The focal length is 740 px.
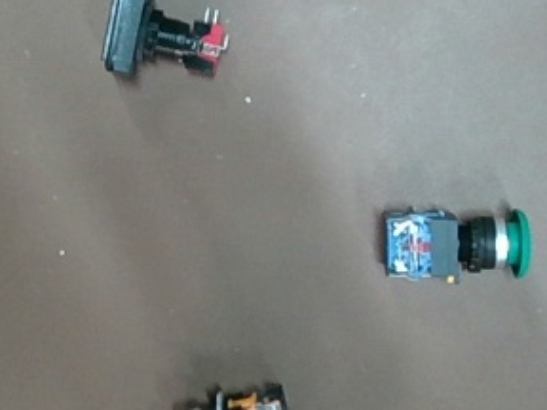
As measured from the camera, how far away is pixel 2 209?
1.445 ft

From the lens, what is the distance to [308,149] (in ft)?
1.398

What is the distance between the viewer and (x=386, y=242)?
41.0cm

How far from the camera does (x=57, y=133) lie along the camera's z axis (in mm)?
432

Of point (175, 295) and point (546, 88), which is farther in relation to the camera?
point (175, 295)

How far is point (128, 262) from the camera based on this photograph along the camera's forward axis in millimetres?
441

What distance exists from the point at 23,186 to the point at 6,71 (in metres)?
0.069

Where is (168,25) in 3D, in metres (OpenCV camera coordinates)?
(-0.058, -0.099, 0.402)

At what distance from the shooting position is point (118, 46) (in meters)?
0.394

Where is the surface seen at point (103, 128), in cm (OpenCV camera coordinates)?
(-10.0, -4.6, 43.0)

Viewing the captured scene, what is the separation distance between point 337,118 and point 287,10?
0.068 meters

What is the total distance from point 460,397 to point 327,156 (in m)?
0.165

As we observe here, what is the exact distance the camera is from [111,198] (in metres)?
0.436

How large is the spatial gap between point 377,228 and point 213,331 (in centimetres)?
11.5

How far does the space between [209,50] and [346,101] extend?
0.273ft

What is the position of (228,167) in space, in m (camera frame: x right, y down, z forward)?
(-0.026, -0.022, 0.430)

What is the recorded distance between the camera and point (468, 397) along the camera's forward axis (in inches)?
17.44

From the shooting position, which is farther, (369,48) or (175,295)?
(175,295)

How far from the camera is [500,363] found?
17.29 inches

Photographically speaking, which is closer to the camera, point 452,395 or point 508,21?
point 508,21

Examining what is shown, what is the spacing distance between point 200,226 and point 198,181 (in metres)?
0.027
